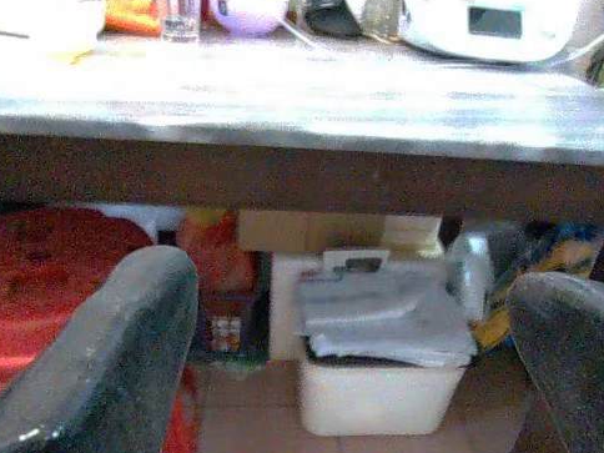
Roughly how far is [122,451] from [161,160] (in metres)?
0.400

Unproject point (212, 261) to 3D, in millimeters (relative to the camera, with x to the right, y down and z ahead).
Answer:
(-183, 73, 1059)

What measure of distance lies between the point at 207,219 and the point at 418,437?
24.11 inches

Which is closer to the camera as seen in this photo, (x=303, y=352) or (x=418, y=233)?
(x=303, y=352)

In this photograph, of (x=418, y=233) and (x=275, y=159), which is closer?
(x=275, y=159)

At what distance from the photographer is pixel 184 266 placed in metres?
0.093

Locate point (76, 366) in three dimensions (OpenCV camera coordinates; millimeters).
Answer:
(-28, 17, 63)

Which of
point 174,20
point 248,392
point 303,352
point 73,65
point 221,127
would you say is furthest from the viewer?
point 248,392

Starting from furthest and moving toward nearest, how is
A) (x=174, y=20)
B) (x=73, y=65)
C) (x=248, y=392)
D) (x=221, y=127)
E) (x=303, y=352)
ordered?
(x=248, y=392)
(x=303, y=352)
(x=174, y=20)
(x=73, y=65)
(x=221, y=127)

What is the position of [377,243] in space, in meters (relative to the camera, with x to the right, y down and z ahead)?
(0.158, 0.037, 1.052)

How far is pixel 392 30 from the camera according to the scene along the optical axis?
0.950 m

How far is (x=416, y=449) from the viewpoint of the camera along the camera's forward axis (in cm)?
96.0

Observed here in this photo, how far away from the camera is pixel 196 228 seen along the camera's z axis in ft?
3.457

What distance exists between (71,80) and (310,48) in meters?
0.389

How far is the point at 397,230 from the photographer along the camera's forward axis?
1058mm

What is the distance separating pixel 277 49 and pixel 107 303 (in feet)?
2.421

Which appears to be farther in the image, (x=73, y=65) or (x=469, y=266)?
(x=469, y=266)

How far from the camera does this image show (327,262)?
99.9 centimetres

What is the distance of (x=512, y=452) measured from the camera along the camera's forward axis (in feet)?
2.663

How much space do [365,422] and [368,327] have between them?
8.36 inches

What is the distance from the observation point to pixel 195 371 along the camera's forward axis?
1.101 metres

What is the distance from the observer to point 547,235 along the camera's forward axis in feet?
3.307

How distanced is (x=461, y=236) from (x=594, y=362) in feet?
3.542
